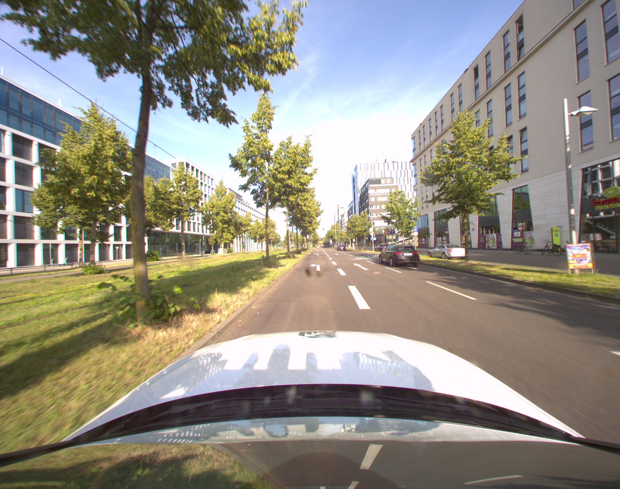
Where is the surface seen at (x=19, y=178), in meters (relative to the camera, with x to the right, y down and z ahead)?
(-37.58, -8.15, 29.56)

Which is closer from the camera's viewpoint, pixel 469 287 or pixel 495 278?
pixel 469 287

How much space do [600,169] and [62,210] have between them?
5169cm

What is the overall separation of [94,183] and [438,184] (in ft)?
68.7

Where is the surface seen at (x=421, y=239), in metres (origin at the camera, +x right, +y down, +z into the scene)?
(22.90, -0.87, 49.55)

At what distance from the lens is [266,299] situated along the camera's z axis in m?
6.53

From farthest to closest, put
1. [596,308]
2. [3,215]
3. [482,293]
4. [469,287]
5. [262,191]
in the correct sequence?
[3,215]
[262,191]
[469,287]
[482,293]
[596,308]

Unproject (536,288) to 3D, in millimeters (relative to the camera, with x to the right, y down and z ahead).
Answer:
(7283, 1471, 7589)

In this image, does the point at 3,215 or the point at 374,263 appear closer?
the point at 374,263

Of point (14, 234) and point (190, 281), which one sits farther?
point (14, 234)

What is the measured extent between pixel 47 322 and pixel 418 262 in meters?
15.1

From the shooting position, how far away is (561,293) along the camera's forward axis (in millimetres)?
6875

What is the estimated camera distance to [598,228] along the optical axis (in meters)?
20.5

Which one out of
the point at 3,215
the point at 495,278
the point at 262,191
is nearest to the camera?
the point at 495,278

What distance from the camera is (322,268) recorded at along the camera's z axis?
49.5 feet

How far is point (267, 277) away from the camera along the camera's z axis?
31.3 feet

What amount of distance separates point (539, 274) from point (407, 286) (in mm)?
5521

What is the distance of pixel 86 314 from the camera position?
17.6 feet

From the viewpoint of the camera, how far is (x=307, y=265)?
1718 cm

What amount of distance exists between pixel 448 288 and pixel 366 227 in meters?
35.8

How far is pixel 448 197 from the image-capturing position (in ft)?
45.8

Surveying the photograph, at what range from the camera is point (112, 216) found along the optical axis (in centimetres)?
2642

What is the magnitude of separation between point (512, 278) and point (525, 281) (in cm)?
65
